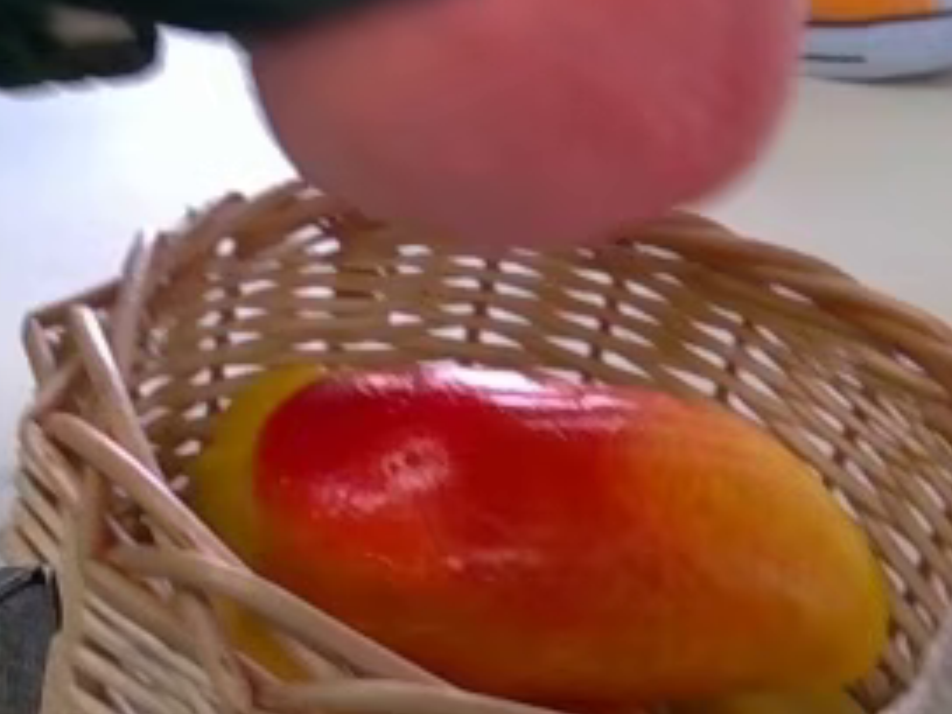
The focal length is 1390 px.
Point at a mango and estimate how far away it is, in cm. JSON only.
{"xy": [554, 544], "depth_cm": 25.3}
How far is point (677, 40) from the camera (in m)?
0.20
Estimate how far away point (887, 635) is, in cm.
29.0
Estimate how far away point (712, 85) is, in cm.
21.1
